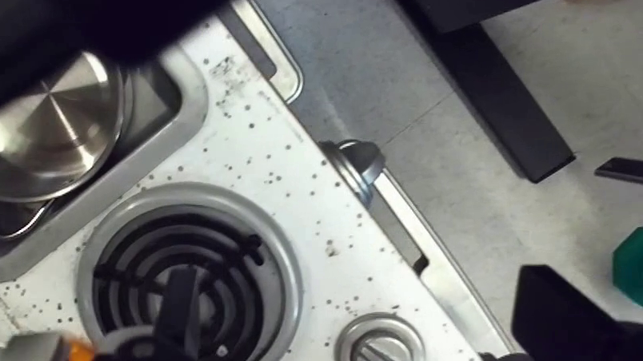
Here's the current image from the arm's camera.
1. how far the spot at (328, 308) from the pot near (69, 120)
Around 18.6 centimeters.
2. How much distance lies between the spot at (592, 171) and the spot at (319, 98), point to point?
Around 41.9 centimeters.
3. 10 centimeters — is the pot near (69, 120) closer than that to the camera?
No.
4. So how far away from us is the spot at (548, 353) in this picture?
Around 14.9 centimeters.
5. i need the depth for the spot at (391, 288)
Around 34.5 centimeters.
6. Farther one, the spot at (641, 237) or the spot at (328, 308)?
The spot at (641, 237).
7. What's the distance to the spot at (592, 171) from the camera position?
Around 92.1 centimeters.
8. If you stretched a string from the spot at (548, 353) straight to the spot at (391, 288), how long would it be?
Around 19.7 centimeters.
